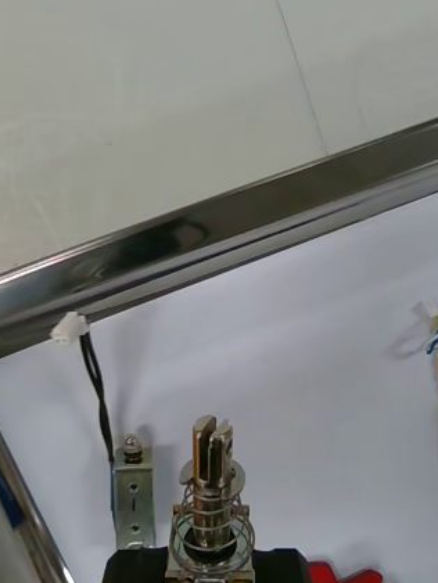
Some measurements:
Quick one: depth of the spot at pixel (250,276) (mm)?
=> 186 mm
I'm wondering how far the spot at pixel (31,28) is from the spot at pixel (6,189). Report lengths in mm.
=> 49 mm
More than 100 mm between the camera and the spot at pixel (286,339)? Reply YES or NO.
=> YES
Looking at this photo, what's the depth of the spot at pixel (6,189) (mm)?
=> 173 mm
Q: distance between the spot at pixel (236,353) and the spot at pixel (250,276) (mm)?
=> 27 mm
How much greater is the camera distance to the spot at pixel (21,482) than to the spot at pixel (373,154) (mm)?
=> 29 mm
